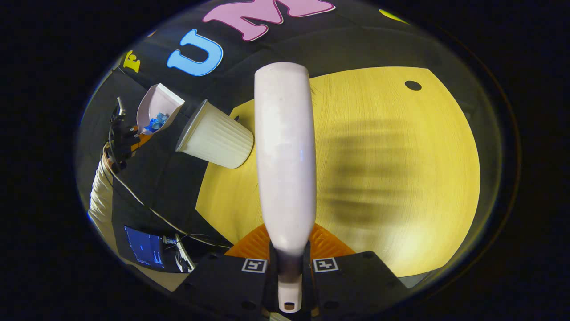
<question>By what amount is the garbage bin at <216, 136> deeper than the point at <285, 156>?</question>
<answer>Approximately 321 mm.</answer>
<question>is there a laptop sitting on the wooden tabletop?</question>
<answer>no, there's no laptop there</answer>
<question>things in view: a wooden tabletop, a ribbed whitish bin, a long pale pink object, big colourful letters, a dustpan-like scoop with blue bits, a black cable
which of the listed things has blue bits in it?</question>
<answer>scoop</answer>
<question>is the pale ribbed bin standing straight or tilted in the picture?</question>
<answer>it looks tilted in the picture.</answer>
